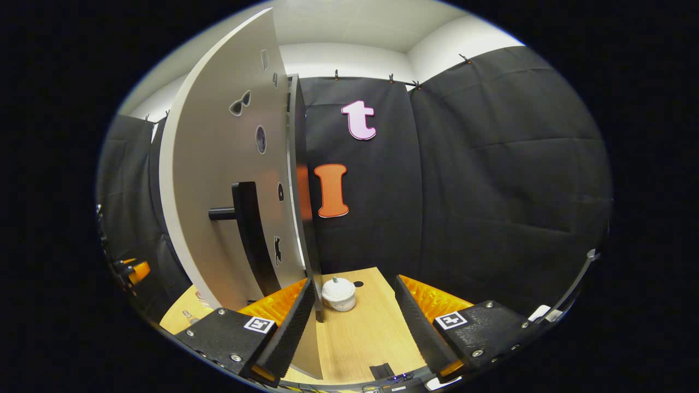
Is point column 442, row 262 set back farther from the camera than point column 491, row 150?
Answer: Yes
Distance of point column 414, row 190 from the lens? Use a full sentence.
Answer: In camera coordinates, point column 414, row 190 has a depth of 1.010 metres.
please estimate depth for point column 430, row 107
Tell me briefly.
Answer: The depth at point column 430, row 107 is 0.861 metres.
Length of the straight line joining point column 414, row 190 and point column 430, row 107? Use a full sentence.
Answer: The vector from point column 414, row 190 to point column 430, row 107 has a length of 0.618 metres.
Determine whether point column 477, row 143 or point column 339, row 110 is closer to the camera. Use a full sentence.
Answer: Comparing point column 477, row 143 with point column 339, row 110, the nearer to the camera is point column 477, row 143.
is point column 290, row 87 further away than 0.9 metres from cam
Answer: No
